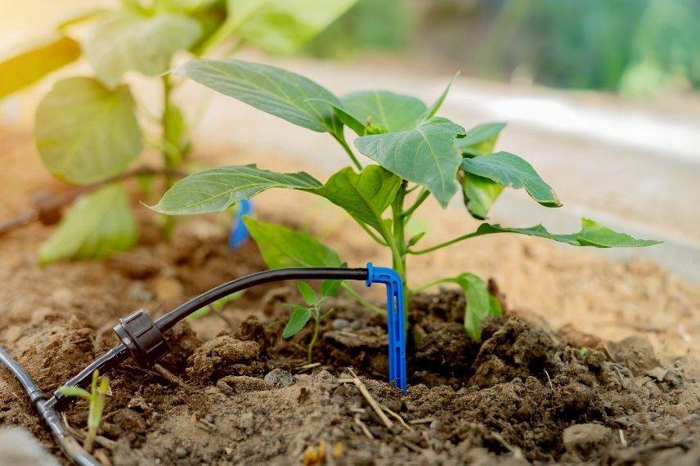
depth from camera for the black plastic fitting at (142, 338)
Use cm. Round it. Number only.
49

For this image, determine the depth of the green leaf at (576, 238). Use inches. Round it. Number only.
20

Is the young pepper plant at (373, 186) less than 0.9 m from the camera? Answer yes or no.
yes

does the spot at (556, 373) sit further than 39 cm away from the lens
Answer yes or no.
yes

